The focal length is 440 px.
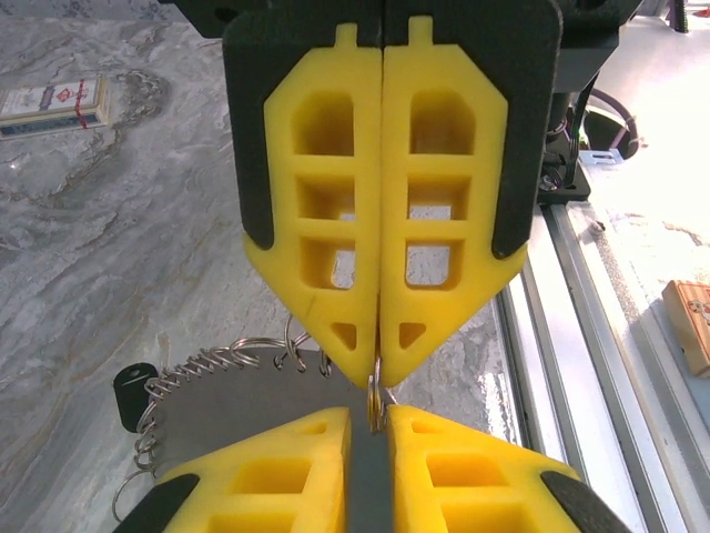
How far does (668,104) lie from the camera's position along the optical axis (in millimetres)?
443

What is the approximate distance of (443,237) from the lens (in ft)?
0.243

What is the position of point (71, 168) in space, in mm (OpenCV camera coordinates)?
(-239, -82, 356)

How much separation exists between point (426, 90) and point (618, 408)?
0.233 m

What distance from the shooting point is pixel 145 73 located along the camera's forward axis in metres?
0.460

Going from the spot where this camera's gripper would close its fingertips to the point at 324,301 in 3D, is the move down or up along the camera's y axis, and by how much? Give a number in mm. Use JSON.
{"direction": "up", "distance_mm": 29}

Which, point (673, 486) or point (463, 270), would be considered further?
point (673, 486)

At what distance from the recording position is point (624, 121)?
40.0 centimetres

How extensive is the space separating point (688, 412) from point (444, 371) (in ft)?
0.431

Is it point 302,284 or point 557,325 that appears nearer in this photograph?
point 302,284

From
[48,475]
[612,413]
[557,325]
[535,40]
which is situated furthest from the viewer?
[557,325]

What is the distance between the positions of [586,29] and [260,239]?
86 mm

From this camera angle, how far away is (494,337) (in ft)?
0.851

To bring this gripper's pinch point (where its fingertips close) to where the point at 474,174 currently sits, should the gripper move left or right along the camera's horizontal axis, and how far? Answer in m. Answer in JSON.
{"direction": "right", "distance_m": 0.017}

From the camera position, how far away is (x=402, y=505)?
61 millimetres

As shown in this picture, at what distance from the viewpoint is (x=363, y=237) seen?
76 millimetres

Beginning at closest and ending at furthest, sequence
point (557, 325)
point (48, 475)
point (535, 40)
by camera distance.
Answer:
point (535, 40), point (48, 475), point (557, 325)

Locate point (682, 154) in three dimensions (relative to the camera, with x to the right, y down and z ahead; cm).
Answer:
(29.0, -10.1, 38.6)

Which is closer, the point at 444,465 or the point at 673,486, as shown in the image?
the point at 444,465

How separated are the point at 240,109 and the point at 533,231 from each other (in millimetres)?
287

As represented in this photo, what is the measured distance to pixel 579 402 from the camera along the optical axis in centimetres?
23.4

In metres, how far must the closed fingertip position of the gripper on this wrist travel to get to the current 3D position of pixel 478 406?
0.157

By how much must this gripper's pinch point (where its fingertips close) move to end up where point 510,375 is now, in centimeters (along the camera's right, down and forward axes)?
(8.3, 2.6, 15.1)

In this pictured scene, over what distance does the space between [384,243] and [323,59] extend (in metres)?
0.031

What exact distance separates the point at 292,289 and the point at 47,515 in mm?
204

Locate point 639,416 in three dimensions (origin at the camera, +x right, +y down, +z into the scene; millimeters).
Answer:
(148, 80, 229)

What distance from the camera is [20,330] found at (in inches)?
10.09
